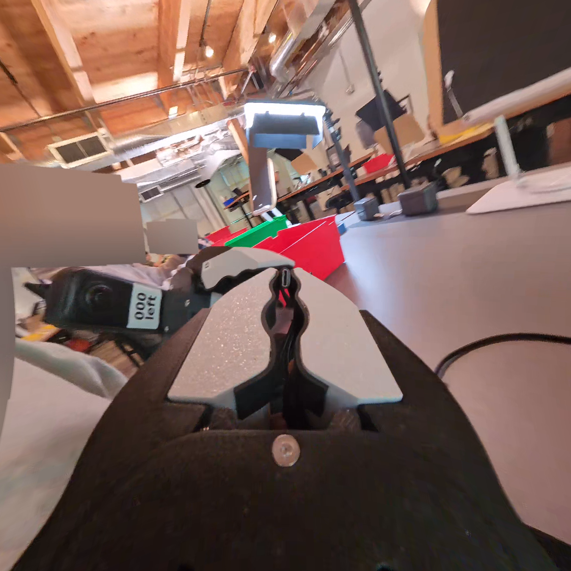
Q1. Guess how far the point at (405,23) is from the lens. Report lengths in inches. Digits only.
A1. 143.5

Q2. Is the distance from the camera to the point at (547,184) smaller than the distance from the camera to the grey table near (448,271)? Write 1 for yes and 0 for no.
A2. 0

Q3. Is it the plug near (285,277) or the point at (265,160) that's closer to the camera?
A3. plug near (285,277)

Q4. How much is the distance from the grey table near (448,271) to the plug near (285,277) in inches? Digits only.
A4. 11.9

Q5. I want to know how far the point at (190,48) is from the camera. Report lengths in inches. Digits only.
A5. 147.7

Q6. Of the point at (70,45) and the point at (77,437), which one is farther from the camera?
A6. point at (70,45)

